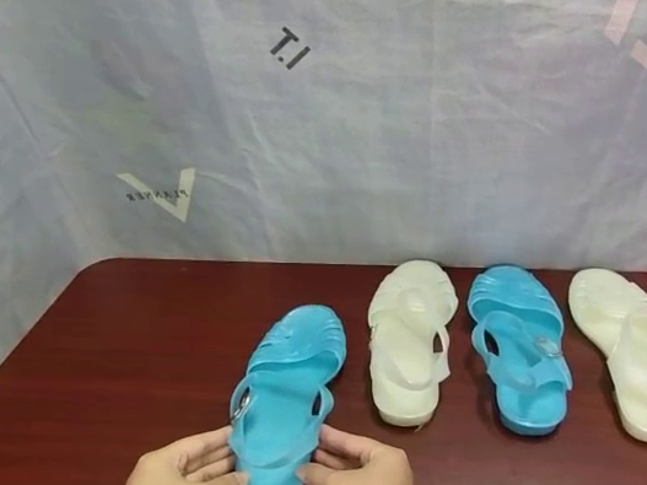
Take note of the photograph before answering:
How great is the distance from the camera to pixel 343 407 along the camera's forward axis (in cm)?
55.8

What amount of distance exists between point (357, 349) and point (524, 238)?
9.45 inches

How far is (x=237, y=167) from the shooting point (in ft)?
2.06

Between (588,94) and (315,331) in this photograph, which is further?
(315,331)

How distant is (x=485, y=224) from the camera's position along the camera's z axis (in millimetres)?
634

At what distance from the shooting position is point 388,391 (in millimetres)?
516

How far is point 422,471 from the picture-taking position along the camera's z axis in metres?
0.48

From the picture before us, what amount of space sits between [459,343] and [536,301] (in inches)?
3.77

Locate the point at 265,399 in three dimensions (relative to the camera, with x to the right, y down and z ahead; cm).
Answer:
(-5.1, 15.7, 53.0)

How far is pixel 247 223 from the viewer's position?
0.70m

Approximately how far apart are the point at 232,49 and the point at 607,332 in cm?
45.8

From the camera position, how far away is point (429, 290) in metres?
0.61

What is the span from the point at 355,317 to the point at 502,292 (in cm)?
16.1

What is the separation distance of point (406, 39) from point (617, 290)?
366 mm

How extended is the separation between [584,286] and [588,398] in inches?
5.86

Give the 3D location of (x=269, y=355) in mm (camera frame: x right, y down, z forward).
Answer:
(-52, 123, 573)

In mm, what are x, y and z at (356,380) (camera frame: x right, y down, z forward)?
(33, 152, 574)

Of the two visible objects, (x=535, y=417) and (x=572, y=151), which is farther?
(x=572, y=151)

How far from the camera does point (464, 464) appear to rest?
478mm

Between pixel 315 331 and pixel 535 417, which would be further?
pixel 315 331

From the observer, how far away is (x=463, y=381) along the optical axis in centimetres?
54.5
